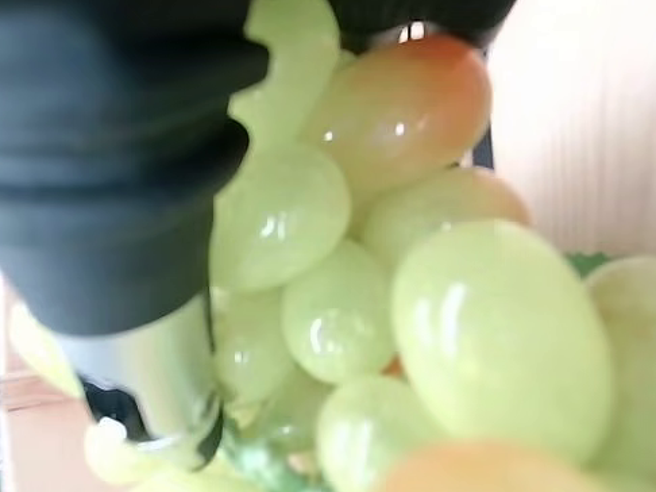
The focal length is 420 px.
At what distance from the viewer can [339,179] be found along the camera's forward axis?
91 millimetres

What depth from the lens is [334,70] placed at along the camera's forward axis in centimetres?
9.0

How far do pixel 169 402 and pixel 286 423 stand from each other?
3.4cm

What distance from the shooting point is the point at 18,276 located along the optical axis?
2.19 inches

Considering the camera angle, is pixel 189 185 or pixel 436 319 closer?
pixel 189 185

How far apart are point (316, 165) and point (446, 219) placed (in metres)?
0.032

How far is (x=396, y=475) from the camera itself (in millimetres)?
71

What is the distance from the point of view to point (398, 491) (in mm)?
68

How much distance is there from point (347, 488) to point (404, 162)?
0.221ft

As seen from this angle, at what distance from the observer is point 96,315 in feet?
0.197

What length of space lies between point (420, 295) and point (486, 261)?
0.043 feet

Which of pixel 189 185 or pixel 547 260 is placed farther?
pixel 547 260

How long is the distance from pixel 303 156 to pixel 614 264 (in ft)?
0.232

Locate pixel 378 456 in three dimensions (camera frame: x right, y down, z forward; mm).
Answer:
(9, 39, 79)

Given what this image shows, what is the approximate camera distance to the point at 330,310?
0.094 metres

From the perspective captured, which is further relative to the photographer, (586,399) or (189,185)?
(586,399)

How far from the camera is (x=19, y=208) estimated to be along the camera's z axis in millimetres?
48

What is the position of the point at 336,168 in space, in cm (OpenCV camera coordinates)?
(0.2, -1.7, 9.2)

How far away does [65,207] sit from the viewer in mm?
49

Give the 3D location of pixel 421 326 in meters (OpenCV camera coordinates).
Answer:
(0.017, 0.014, 0.077)
